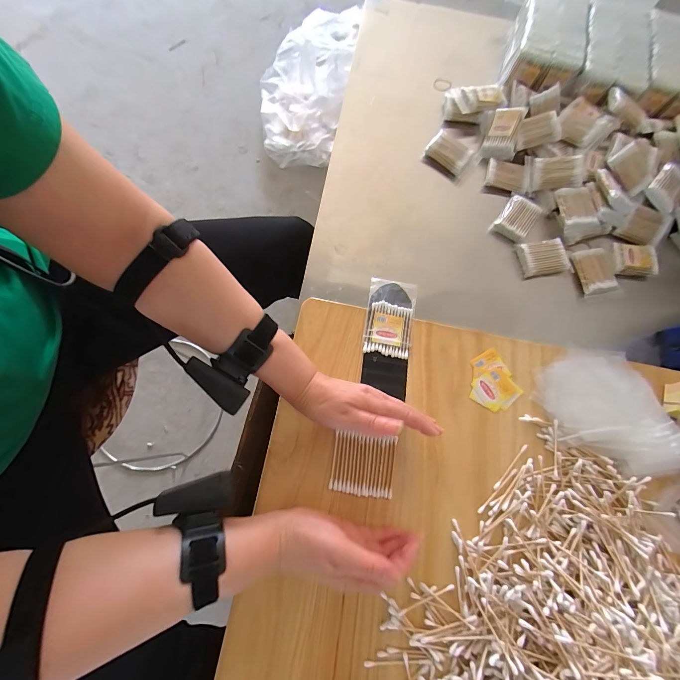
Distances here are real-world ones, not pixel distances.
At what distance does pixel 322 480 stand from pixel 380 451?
0.254ft

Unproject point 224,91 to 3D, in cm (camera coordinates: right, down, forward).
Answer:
(-40.4, -86.8, 112.3)

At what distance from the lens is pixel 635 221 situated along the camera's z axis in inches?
21.65

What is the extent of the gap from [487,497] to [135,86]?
158.2 centimetres

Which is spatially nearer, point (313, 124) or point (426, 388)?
point (426, 388)

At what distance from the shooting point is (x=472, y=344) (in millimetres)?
444

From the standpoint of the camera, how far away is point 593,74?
0.599 meters

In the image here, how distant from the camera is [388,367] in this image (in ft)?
1.409

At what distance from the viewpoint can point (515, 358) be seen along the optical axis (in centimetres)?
44.2

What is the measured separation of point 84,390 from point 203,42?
1.332 meters

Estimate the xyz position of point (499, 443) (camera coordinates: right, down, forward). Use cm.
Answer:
(20.3, 13.2, 41.0)

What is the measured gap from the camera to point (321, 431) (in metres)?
0.398

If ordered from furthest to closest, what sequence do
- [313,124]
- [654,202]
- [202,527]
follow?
[313,124] → [654,202] → [202,527]

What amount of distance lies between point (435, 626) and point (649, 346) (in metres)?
0.530

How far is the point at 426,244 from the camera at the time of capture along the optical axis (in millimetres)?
552

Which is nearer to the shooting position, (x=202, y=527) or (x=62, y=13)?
(x=202, y=527)

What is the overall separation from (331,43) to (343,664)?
4.140ft

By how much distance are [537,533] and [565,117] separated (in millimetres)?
694

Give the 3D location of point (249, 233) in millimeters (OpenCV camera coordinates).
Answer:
(-155, -181, 548)

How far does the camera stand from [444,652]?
0.338 meters

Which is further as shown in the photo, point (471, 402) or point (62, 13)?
point (62, 13)

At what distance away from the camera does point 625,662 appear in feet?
0.929

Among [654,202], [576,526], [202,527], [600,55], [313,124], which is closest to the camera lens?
[202,527]
